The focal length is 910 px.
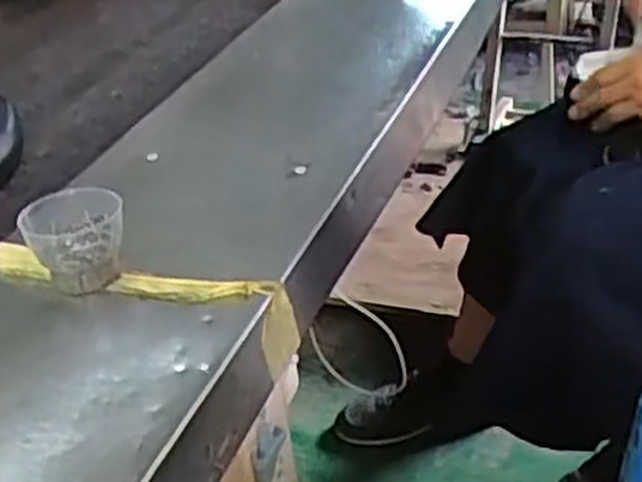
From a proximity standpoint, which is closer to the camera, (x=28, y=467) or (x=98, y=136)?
(x=28, y=467)

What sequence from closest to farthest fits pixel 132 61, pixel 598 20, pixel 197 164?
pixel 197 164 → pixel 132 61 → pixel 598 20

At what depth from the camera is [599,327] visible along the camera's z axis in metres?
0.96

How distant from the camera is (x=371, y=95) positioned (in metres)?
0.81

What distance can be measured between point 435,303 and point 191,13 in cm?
63.0

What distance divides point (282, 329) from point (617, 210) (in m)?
0.51

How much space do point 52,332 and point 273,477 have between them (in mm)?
409

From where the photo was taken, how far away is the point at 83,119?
94.4 cm

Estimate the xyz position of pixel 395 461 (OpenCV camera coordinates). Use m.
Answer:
(0.112, 0.329, 1.359)

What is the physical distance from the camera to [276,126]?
2.650 feet

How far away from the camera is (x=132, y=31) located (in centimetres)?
114.5

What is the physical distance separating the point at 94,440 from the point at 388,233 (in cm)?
120.9

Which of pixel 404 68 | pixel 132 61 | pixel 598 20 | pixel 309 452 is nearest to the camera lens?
pixel 404 68

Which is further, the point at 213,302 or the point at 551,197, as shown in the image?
the point at 551,197

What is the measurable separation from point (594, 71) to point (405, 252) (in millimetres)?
686

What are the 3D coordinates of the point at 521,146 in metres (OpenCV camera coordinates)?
(0.235, -0.110, 1.065)

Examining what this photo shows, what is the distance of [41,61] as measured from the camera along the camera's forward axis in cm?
109.2

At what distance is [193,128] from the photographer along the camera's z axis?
0.80 metres

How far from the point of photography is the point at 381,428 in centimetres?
137.8

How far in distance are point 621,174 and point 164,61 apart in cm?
52.0

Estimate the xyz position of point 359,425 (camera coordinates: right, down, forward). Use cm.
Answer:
(5.9, 28.1, 138.7)

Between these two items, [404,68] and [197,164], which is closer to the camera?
[197,164]

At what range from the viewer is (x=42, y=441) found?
47.6 centimetres
